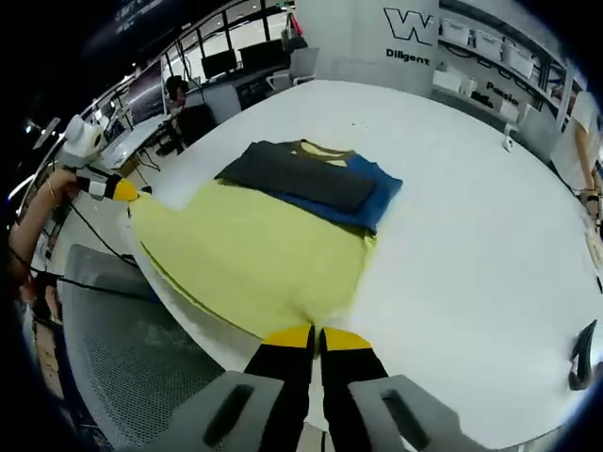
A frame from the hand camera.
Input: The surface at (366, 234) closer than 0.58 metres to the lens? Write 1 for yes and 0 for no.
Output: 1
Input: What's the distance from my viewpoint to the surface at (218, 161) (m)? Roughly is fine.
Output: 0.44 metres from the camera.
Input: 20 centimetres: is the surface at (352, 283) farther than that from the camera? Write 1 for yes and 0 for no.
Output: 1
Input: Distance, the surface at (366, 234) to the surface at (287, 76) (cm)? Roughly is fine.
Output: Somewhere around 242 centimetres.
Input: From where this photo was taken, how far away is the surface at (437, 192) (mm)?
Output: Depth: 319 millimetres.
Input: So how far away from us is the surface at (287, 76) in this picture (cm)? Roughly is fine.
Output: Around 176 centimetres.
